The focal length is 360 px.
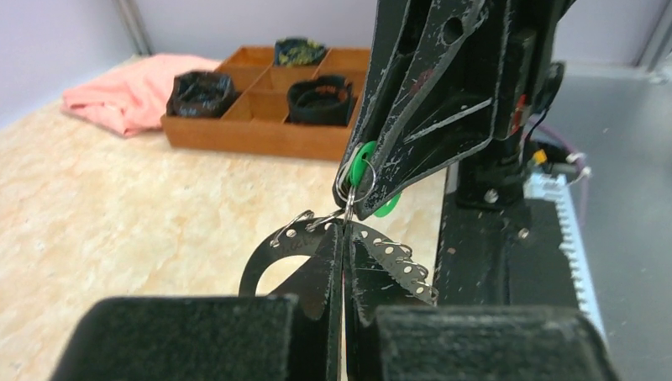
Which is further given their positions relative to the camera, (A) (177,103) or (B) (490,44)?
(A) (177,103)

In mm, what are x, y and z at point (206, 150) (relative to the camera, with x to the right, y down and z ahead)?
(-179, -55, 505)

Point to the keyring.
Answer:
[349,207]

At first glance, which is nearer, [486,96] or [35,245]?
[486,96]

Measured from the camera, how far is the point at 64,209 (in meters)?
0.43

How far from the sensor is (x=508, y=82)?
15.4 cm

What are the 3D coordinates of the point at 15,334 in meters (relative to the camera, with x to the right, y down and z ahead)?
(-0.275, 0.123, 0.316)

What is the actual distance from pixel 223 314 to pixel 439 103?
0.479 ft

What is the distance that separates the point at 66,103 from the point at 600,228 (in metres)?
0.78

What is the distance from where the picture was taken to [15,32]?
2.047 ft

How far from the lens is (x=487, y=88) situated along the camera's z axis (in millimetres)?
158

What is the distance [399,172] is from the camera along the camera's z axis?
0.16 metres

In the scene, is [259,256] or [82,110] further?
[82,110]

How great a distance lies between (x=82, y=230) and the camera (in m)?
0.41

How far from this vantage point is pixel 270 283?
0.33 m

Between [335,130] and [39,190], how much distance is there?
1.269ft

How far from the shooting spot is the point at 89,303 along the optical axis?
13.14 inches

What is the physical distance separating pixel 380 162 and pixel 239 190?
0.32m
